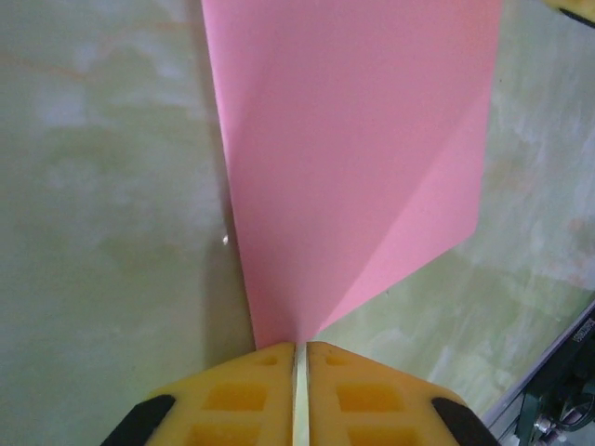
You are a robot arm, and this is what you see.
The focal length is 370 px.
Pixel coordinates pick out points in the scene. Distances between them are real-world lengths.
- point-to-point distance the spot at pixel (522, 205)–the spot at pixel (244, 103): 149 mm
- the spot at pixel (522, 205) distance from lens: 163 mm
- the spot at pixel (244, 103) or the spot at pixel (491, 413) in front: The spot at pixel (244, 103)
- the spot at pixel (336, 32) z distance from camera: 71 mm
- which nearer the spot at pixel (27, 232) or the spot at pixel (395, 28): The spot at pixel (27, 232)
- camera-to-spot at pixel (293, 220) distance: 79 mm
